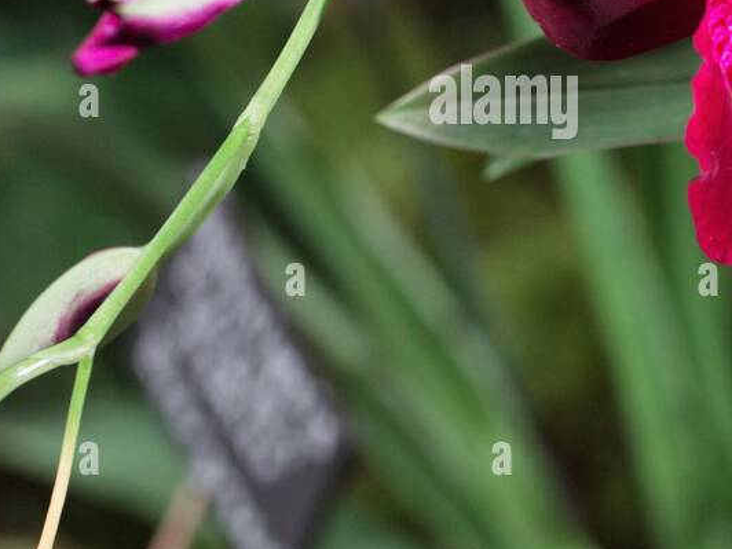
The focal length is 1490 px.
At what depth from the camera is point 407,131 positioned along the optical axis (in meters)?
0.28

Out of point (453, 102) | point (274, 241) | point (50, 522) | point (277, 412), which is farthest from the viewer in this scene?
point (274, 241)

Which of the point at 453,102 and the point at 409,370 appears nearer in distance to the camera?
the point at 453,102

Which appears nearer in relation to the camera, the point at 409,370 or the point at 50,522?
the point at 50,522

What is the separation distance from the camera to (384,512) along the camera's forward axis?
2.85ft

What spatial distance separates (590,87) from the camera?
27 centimetres

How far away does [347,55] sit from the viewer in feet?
3.09

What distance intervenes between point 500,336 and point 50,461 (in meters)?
0.22

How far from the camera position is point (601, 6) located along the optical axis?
23 centimetres

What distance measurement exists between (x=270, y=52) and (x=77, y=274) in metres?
0.60

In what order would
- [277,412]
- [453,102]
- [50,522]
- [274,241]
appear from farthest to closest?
[274,241] > [277,412] > [453,102] > [50,522]

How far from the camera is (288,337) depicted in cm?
53

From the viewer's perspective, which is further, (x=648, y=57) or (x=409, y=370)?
(x=409, y=370)

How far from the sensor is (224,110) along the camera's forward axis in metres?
0.65

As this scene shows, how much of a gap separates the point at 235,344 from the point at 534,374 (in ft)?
1.20

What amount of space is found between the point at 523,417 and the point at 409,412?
53 millimetres

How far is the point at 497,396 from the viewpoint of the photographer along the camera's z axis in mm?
675

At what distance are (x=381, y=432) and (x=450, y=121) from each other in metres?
0.40

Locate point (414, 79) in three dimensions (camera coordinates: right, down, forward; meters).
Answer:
(0.03, -0.11, 0.86)

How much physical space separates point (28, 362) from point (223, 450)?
1.15ft

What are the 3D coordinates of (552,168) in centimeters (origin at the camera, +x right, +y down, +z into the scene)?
(11, -6, 87)

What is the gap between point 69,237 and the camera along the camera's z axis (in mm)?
766

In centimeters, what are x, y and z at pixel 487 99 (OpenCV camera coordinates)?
(2, -3, 26)
